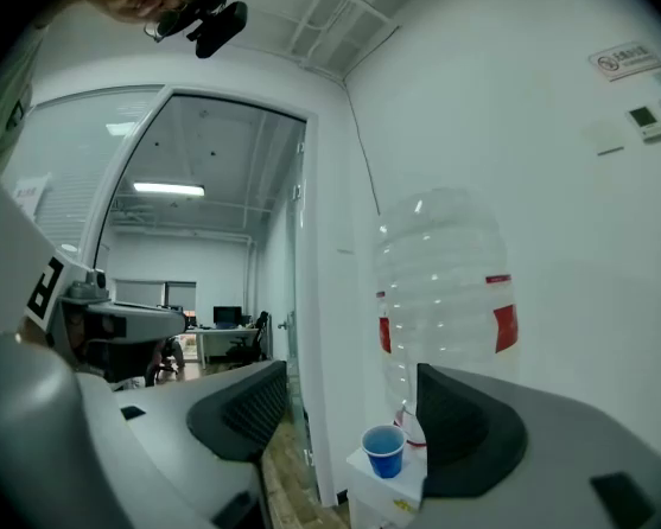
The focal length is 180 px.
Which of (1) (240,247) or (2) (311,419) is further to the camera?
(1) (240,247)

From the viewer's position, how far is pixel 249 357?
9.416ft

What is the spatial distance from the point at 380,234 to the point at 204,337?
14.011 feet

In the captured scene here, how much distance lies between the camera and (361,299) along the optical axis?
2.703 feet

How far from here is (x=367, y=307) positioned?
2.565 ft

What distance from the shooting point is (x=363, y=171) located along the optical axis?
886 mm

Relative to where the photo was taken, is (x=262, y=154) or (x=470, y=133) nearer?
(x=470, y=133)

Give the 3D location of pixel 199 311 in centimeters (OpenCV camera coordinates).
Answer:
(-288.8, 97.8, 343.6)

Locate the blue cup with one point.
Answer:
(383, 448)

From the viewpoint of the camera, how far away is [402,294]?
0.787 feet

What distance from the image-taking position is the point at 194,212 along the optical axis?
11.475 ft

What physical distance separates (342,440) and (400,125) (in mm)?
1511

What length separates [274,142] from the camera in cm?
227.9

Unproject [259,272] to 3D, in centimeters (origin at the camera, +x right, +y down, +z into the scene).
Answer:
(-169.0, 17.0, 413.4)

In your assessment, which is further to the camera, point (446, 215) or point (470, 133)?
point (470, 133)

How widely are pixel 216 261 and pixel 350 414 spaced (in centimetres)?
422.1

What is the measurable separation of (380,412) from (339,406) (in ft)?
0.611

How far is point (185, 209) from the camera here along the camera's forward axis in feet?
10.860
